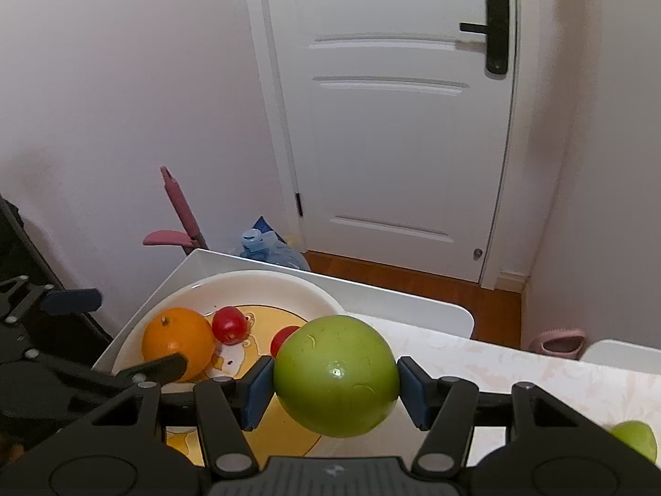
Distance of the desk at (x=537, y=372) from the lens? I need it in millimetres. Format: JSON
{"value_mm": 235}
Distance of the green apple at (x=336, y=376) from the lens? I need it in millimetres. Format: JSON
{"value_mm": 115}
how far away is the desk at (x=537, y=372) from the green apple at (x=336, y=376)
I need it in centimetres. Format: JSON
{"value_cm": 20.6}
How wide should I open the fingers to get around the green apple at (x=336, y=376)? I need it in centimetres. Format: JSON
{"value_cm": 4.7}
